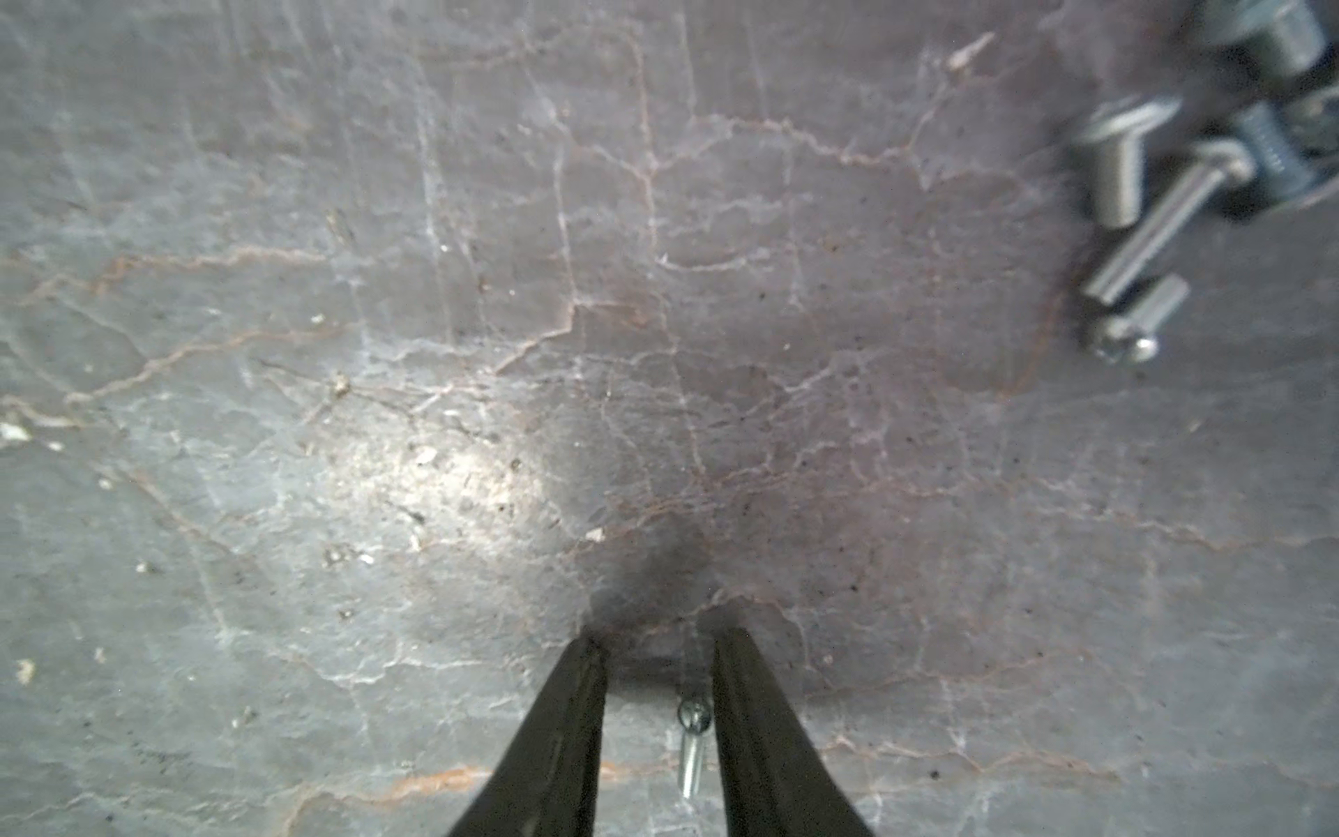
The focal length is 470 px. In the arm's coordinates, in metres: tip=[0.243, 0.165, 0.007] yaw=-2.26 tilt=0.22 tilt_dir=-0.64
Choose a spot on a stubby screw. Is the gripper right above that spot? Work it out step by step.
Stubby screw: pixel (1123, 338)
Going straight down, the gripper lands at: (662, 666)
Gap right in the picture ≈ 0.074 m
Gap up in the picture ≈ 0.065 m
Picture right, in the arm's axes = (cos(yaw), sin(yaw)) = (cos(-2.26), sin(-2.26)) = (-0.636, -0.772)
Picture up, in the arm's axes = (-sin(yaw), cos(yaw)) = (0.772, -0.636)
Move = gap right × picture right + gap up × picture up = 0.074 × (-0.636, -0.772) + 0.065 × (0.772, -0.636) = (0.003, -0.098) m
Target = tip + move = (0.243, 0.165) + (0.003, -0.098) = (0.246, 0.067) m
Distance to move = √(0.003² + (-0.098)²) = 0.098 m
Lined up (within 0.02 m)? 0.098 ≥ 0.02, so no
